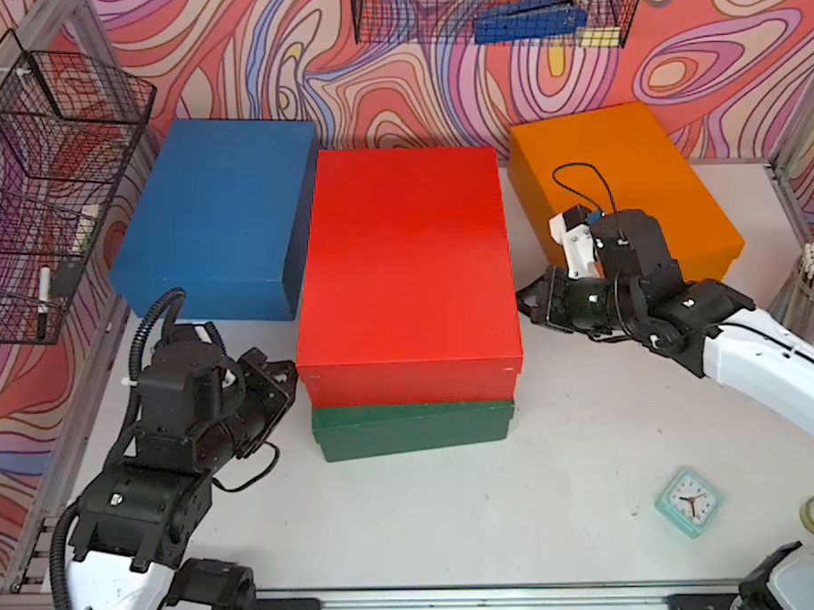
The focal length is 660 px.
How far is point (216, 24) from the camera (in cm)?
104.3
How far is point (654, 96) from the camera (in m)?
1.17
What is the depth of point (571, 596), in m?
0.78
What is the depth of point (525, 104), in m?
1.17
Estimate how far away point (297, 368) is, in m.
0.71
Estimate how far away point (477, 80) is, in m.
1.14
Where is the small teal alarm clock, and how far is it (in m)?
(685, 501), 0.824 m
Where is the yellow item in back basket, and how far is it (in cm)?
(591, 37), 85.7 cm
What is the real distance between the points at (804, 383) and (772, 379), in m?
0.02
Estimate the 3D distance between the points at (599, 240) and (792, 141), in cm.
77.2
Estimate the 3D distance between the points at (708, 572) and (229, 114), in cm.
102.2
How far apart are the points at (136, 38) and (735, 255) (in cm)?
99.4
